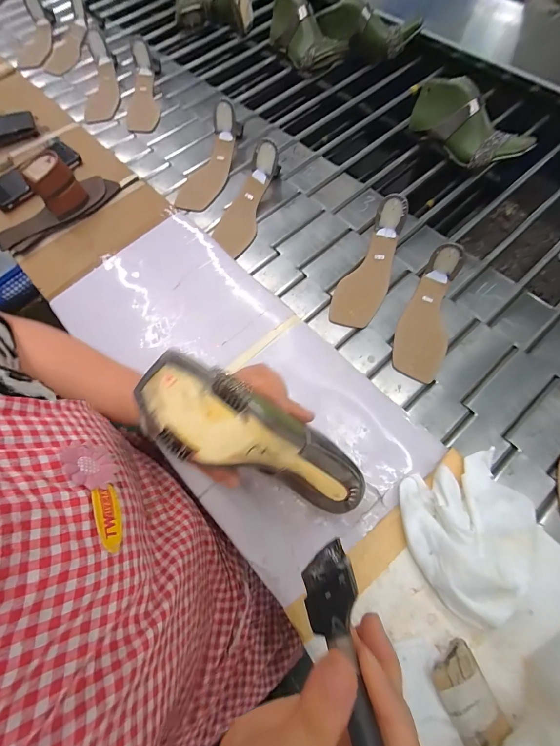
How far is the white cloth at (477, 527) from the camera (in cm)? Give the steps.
Endpoints: (489, 449), (489, 627)
Physical span ≈ 17.4 cm
Span in the image = 627 − 449 = 178 px
Focal length ≈ 310 px
Distance = focal length × physical span / span in the image = 310 × 17.4 / 178 = 30.3 cm
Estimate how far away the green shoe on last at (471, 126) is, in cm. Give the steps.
Endpoints: (418, 84), (502, 160)
Physical span ≈ 20.5 cm
Span in the image = √((502 − 418)² + (160 − 84)²) = 113 px
Distance = focal length × physical span / span in the image = 310 × 20.5 / 113 = 56.2 cm
